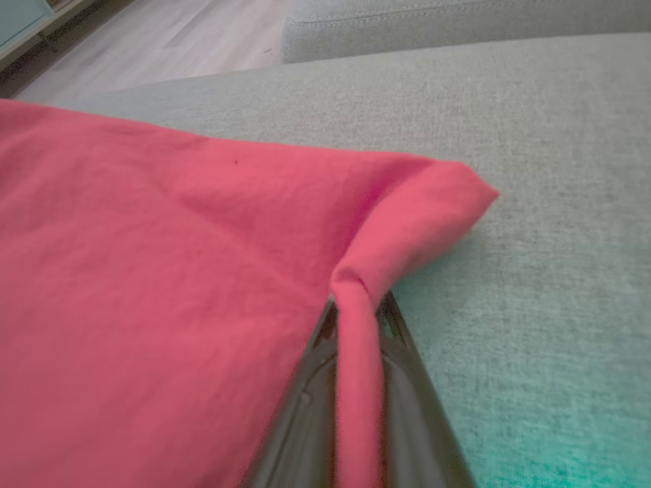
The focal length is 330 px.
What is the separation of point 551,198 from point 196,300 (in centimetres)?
11.5

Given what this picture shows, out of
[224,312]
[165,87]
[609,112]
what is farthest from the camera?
[165,87]

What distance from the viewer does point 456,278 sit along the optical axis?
97 mm

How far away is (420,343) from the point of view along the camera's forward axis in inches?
3.46

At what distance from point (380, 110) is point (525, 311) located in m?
0.121

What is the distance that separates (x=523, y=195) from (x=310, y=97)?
0.134 meters

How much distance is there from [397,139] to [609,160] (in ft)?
0.262

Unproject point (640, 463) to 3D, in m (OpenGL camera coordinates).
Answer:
(0.067, -0.047, -0.059)

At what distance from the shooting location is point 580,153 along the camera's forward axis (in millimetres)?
115

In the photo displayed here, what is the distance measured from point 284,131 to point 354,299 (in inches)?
4.89

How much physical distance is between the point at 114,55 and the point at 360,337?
201.0 centimetres

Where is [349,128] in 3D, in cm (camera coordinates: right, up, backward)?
(1.2, 5.5, -16.3)

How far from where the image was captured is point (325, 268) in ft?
0.330

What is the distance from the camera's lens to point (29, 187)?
11.5 cm

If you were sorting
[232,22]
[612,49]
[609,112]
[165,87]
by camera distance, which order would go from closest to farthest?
[609,112] < [612,49] < [165,87] < [232,22]

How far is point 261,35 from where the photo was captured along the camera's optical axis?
4.298 ft

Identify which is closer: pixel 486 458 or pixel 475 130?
pixel 486 458

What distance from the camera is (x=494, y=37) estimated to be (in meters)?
0.329

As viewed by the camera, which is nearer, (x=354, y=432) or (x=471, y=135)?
(x=354, y=432)

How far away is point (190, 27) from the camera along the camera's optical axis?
157.5cm

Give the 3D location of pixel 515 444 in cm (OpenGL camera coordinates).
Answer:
(4.3, -4.6, -6.8)

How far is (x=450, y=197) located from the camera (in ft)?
0.305

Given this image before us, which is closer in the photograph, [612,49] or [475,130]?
[475,130]
